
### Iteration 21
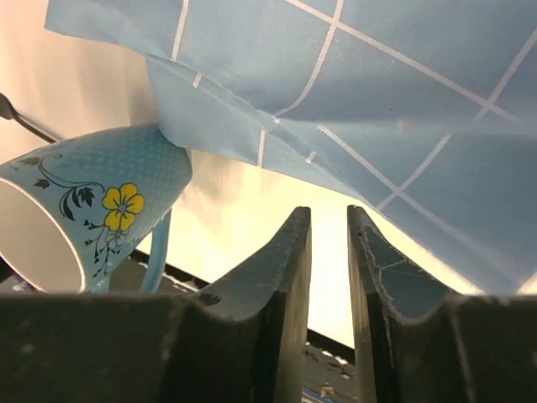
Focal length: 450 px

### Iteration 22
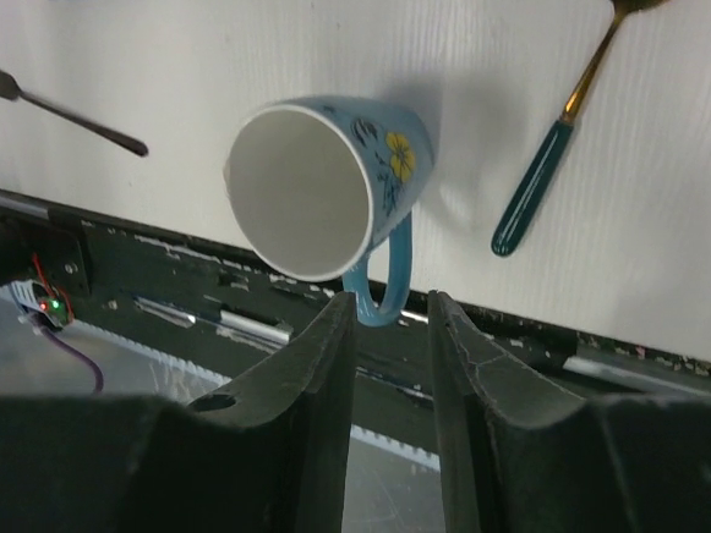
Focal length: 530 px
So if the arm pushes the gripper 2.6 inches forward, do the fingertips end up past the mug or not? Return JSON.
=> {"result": false}
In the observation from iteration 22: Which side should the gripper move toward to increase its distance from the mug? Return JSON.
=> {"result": "right"}
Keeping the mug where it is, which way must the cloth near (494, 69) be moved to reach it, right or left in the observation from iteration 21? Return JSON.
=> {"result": "left"}
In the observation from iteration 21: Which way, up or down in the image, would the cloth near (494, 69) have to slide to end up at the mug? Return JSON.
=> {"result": "down"}
